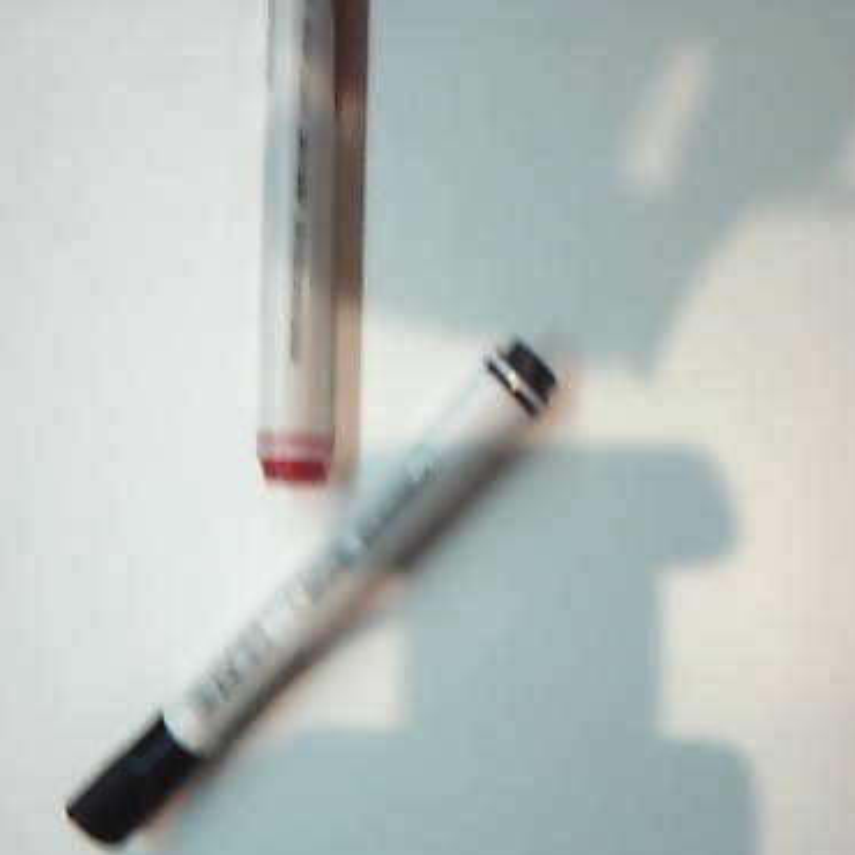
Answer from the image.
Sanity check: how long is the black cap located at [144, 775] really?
Roughly 3.0 centimetres
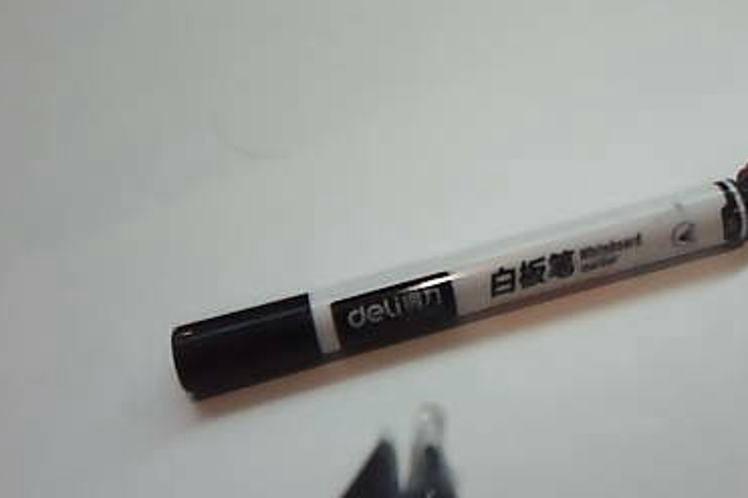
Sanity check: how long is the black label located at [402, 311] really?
Roughly 2.7 centimetres
